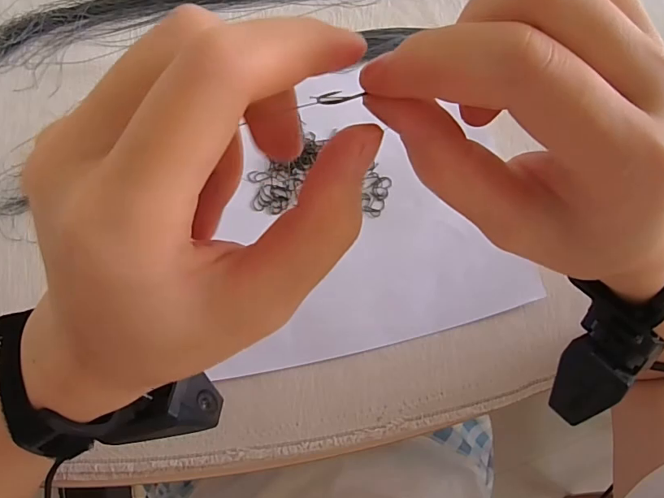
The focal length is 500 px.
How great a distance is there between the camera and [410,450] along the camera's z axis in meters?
0.462

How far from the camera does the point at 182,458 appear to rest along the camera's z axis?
11.42 inches

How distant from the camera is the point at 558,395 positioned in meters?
0.186

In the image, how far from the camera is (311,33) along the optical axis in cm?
9.8

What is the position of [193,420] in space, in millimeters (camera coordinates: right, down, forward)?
(-58, 76, 202)

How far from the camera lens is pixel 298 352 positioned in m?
0.316

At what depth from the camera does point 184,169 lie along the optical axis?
9.2 centimetres

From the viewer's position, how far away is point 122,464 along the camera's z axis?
0.934 ft

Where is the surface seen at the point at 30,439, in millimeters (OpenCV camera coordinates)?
(-113, 79, 158)

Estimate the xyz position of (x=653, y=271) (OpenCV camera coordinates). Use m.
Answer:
(0.123, 0.012, 0.161)

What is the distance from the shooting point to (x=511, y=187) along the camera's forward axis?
0.123 metres

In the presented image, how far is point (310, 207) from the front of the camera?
12.3cm
